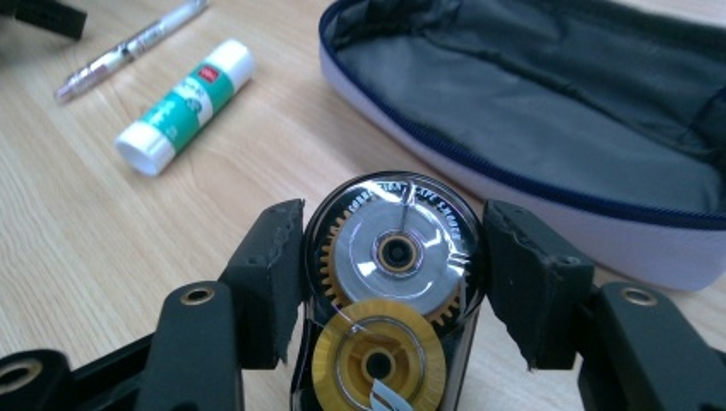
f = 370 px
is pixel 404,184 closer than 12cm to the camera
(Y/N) Y.
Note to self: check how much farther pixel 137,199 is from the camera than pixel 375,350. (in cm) I'd say 11.2cm.
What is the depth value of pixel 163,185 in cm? Approximately 19.5cm.
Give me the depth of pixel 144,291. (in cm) Estimated at 15.8cm.
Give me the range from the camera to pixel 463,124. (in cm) About 19.7cm from the camera.
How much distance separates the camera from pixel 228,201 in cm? Roughly 18.6cm.
